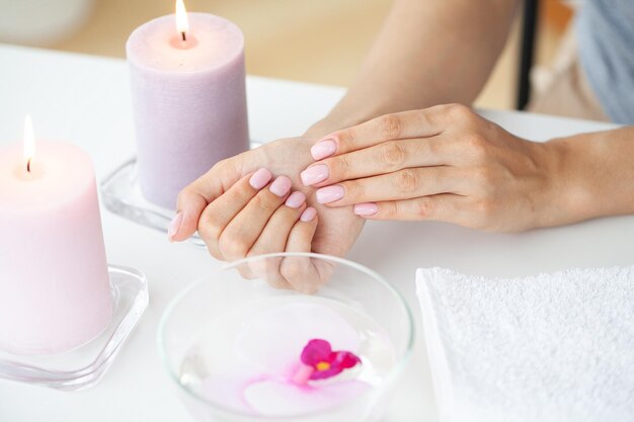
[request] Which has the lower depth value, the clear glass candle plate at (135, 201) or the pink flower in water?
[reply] the pink flower in water
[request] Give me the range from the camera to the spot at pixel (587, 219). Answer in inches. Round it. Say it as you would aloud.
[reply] thirty-eight inches
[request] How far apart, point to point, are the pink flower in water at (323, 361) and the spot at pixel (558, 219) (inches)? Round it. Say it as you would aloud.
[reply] ten inches
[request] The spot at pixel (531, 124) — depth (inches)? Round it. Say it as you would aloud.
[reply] forty-two inches
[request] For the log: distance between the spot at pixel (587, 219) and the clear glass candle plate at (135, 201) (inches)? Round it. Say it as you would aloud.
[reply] thirteen inches
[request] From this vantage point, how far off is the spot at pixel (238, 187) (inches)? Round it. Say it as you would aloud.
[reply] thirty-six inches
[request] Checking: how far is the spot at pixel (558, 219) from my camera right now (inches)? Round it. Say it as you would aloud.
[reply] thirty-eight inches
